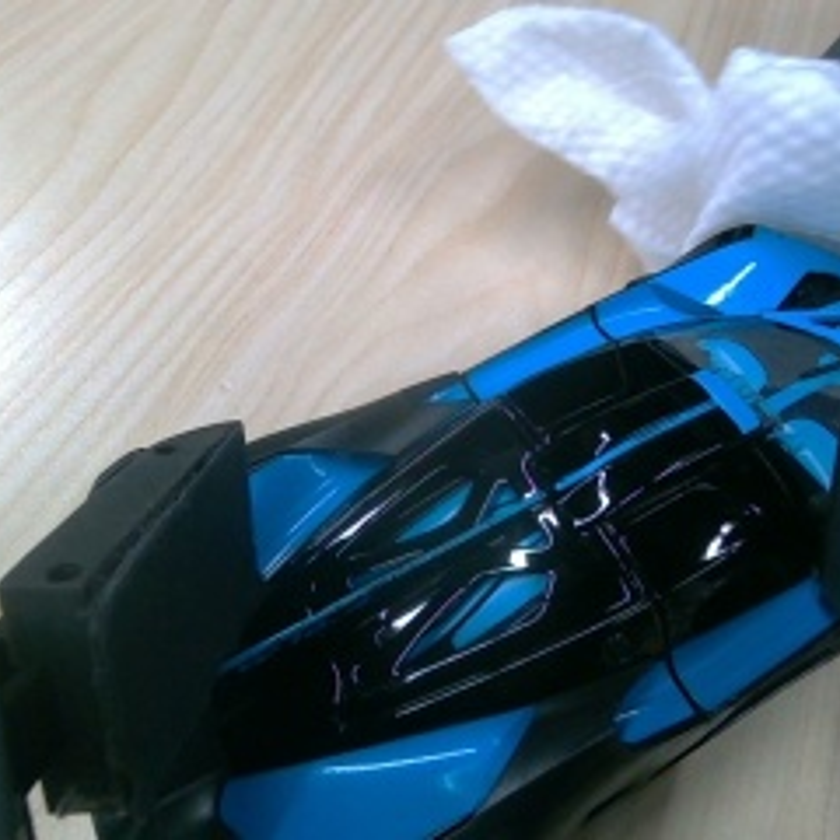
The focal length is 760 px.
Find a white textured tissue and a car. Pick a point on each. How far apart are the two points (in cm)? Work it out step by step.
White textured tissue: pixel (768, 148), depth ~ 12.4 cm
Car: pixel (540, 603), depth ~ 8.3 cm
Offset across the image ~ 7.7 cm
Depth offset = 12.4 - 8.3 = 4.1 cm
Total distance = sqrt(offset across the image**2 + depth offset**2) = sqrt(7.7**2 + 4.1**2) = 8.7 cm
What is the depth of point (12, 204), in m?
0.179
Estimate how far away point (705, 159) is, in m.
0.136
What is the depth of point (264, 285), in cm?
16.4
